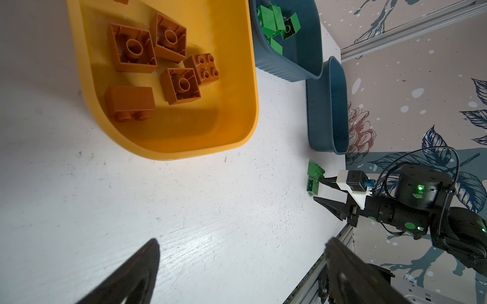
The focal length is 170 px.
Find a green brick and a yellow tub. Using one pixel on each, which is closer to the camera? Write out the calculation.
Green brick: pixel (315, 170), depth ≈ 45.4 cm
Yellow tub: pixel (207, 126), depth ≈ 23.1 cm
Depths: 23.1 < 45.4
Closer to the camera: yellow tub
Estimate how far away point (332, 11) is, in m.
0.57
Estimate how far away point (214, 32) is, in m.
0.24
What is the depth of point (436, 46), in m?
0.59
